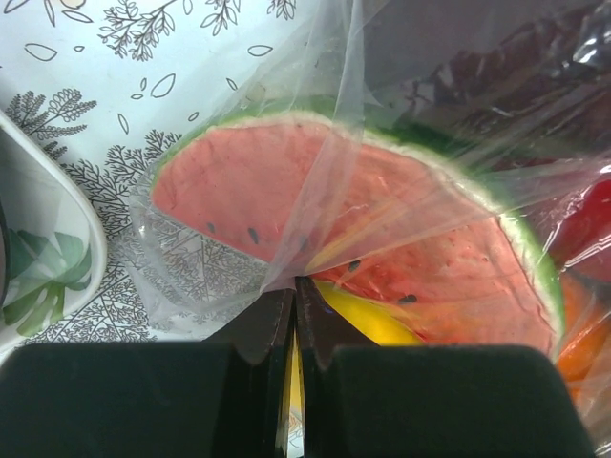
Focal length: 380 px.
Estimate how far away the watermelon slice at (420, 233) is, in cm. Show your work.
Real span ≈ 13.0 cm
Edges: (202, 128), (561, 301)
Span in pixels = √((561 − 202)² + (301 − 128)²) = 399 px
Distance from the camera = focal length × real span / span in pixels = 380 × 13.0 / 399 = 12.4 cm
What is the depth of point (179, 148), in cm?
13.5
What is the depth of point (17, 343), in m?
0.16
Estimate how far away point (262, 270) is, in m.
0.18
